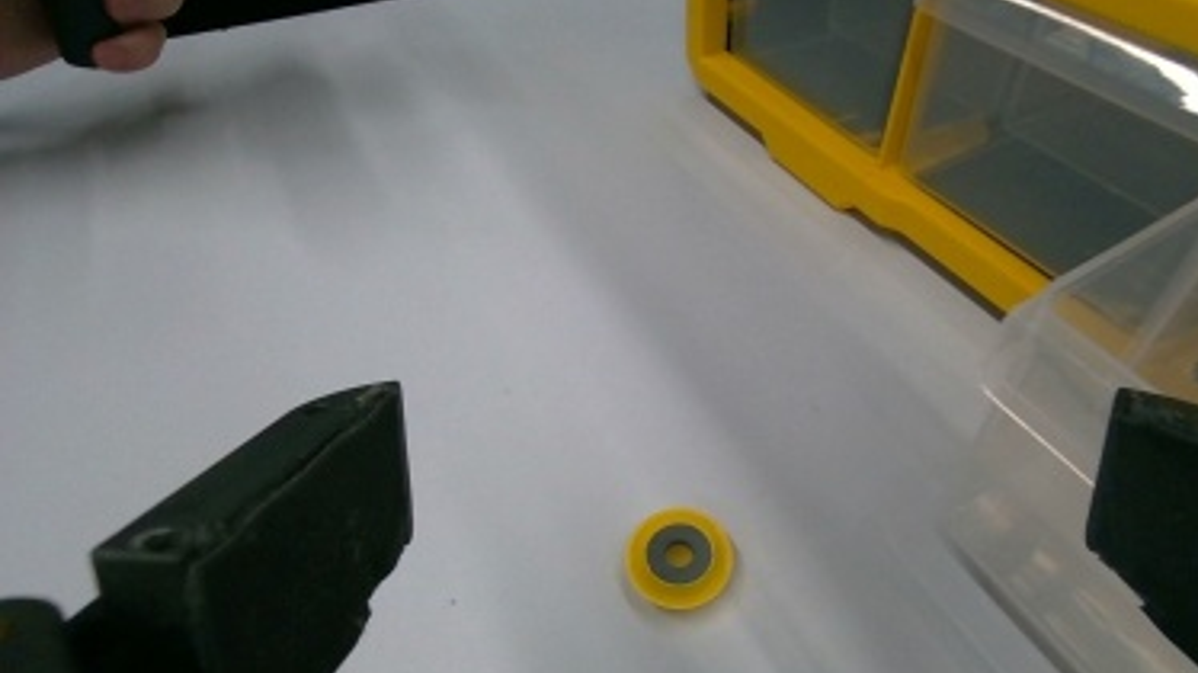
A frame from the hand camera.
Jaw opening for the yellow disc, in centimeters? 2.9
